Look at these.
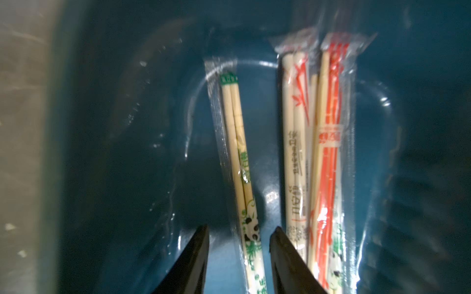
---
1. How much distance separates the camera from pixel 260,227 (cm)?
10.5
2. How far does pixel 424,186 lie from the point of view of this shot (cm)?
8.8
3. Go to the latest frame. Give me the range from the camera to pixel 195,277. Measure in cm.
7.1
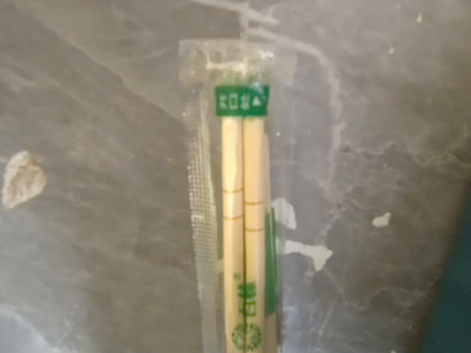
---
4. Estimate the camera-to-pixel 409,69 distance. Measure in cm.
10.0
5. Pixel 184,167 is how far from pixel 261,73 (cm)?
2.9
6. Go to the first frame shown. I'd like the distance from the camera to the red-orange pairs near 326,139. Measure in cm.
9.1
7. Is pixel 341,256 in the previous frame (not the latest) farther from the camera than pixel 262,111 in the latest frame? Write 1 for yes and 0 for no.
1
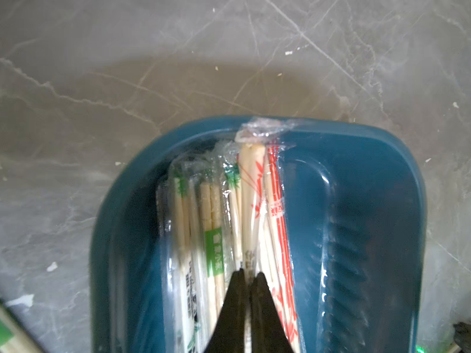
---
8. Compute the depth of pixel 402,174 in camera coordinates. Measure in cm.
10.7
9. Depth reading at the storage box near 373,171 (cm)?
12.1
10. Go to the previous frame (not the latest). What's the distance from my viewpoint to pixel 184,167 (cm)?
9.3
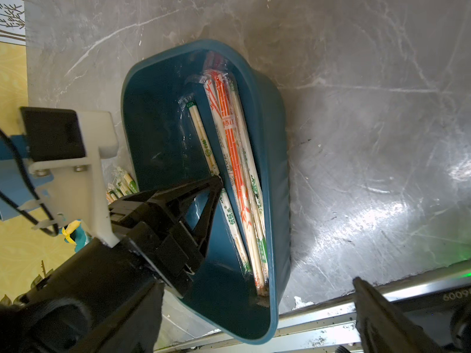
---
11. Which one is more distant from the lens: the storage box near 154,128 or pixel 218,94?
storage box near 154,128
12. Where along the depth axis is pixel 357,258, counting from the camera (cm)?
17.4
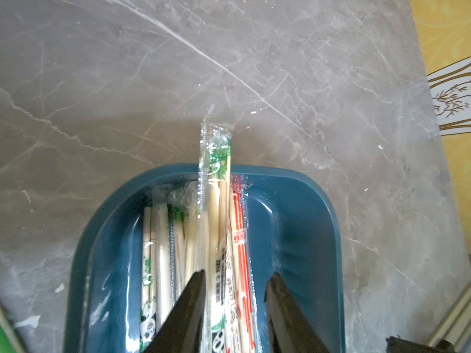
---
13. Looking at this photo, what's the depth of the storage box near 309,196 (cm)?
14.8
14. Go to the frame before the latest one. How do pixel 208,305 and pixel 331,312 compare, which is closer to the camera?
pixel 331,312
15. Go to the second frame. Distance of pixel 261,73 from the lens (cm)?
9.3
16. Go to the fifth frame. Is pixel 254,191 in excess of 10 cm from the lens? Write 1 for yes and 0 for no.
1
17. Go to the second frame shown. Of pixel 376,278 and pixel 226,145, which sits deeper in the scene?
pixel 376,278
